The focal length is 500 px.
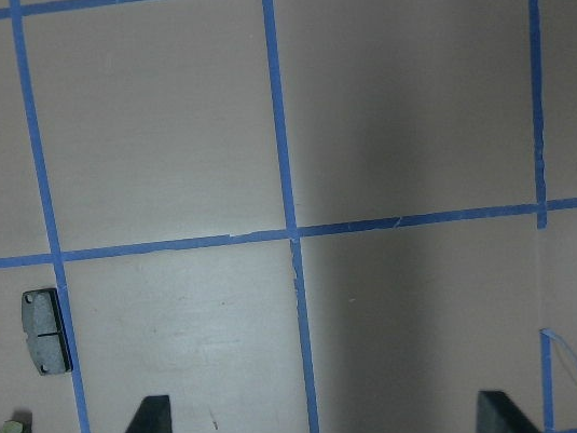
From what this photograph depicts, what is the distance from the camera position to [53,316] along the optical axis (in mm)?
502

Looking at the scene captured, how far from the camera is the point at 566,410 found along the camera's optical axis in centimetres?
51.3

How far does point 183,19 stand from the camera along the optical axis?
1.548ft

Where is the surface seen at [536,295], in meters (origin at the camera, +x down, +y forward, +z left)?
(0.079, 0.499, -0.248)

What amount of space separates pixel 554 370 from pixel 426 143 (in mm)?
268

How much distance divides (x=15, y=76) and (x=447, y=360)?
0.511 m

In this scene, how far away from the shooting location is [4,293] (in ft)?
1.662

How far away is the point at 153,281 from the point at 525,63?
41.7 centimetres

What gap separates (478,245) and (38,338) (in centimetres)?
45.3

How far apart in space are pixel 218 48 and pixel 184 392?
1.142 ft

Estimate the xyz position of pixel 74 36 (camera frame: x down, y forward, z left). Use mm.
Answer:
(-172, 475, 204)

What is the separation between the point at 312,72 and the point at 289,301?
8.87 inches

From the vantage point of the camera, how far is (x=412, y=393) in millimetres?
513

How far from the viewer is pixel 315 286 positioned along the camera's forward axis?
0.501 m

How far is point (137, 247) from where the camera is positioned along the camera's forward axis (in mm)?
499

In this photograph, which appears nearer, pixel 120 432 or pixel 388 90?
pixel 388 90

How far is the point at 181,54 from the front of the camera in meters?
0.476

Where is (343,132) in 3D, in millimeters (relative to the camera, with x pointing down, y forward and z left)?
(-81, 482, -53)

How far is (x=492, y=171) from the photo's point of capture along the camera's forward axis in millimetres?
485
